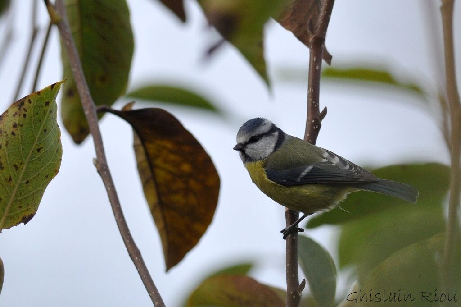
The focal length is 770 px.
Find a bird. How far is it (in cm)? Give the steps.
Location: (305, 171)
Opposite edges: (233, 148), (416, 202)
Span in pixels = sqrt((416 - 233)^2 + (202 - 148)^2) = 191 px
Real span: about 12.3 cm
Depth = focal length * real span / span in pixels = 770 * 12.3 / 191 = 49.6 cm
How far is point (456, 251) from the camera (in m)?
0.227
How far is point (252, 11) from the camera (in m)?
0.213
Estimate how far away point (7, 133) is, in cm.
29.1
